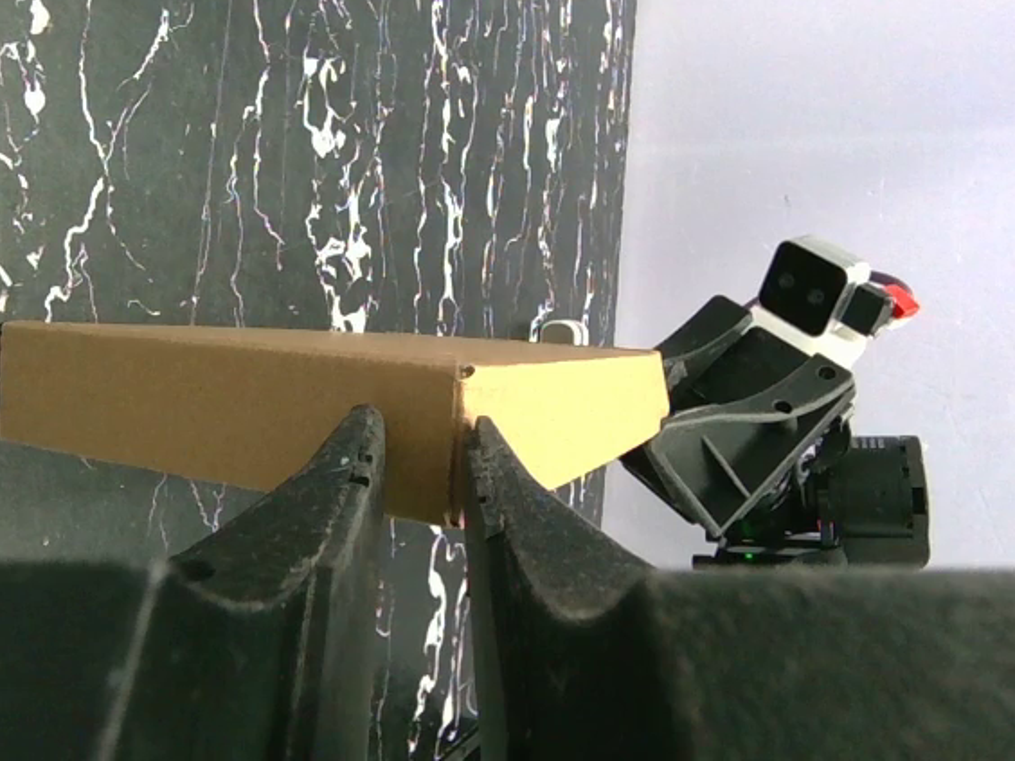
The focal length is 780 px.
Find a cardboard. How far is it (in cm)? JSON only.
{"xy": [200, 402], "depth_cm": 17.0}
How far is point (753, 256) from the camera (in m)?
0.784
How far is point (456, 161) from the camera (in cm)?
44.2
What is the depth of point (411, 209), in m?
0.396
